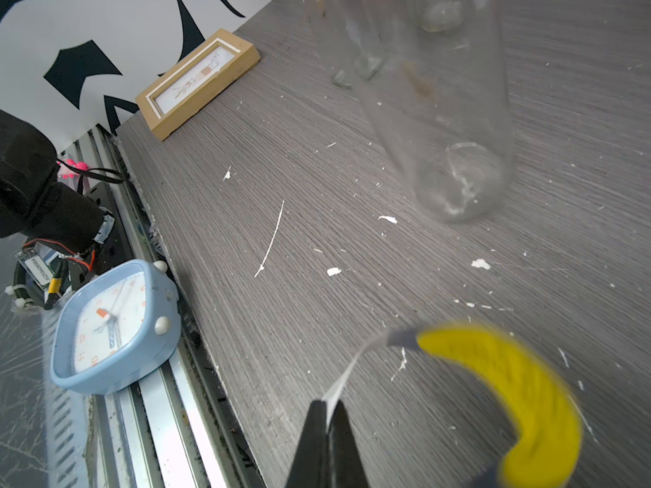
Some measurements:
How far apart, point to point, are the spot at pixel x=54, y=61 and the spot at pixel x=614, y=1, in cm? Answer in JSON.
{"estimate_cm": 74}
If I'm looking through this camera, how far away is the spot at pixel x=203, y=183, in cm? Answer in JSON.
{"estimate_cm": 35}
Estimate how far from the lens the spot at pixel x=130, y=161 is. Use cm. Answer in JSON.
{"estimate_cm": 44}
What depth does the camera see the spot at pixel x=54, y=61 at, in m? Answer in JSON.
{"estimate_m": 0.49}
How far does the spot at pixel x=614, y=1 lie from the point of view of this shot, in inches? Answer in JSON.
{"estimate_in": 10}
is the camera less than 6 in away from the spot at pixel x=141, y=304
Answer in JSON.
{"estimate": false}
